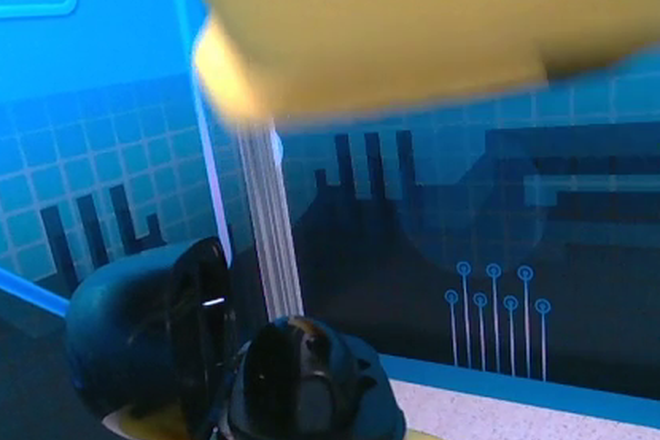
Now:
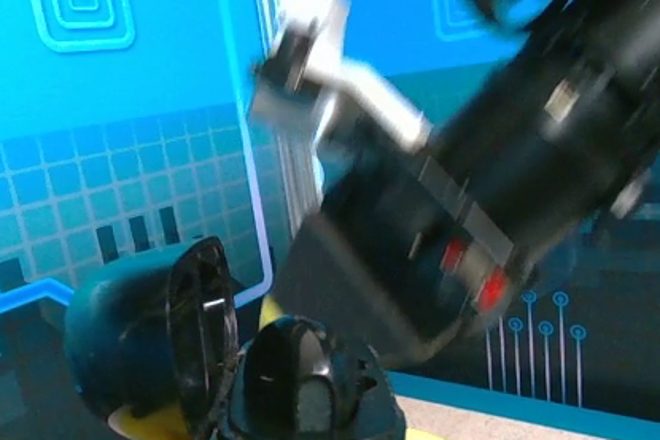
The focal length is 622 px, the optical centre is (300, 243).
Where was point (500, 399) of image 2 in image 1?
[465, 375]
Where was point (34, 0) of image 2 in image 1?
out of view
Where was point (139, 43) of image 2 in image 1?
[80, 8]
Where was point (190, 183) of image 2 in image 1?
[141, 160]
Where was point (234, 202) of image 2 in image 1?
[189, 179]
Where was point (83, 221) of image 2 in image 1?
[25, 202]
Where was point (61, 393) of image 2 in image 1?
[7, 385]
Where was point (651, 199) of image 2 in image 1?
[616, 170]
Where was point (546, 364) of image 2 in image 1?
[510, 339]
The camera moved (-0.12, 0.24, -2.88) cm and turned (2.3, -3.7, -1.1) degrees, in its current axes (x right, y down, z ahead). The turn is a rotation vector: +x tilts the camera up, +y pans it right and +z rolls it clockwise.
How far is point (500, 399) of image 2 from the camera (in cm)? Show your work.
Match in image 1: (465, 375)
Lens distortion: small
With the camera's turn undone = (465, 375) rotated by (-2.3, 3.7, 1.1) degrees = (508, 408)
Shift in y = 408 - 399 = 9 px, too small to triangulate
Estimated depth ≈ 77.4 cm
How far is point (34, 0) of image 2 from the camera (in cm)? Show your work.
Match in image 1: out of view, so can't triangulate
Estimated depth ≈ 59.7 cm
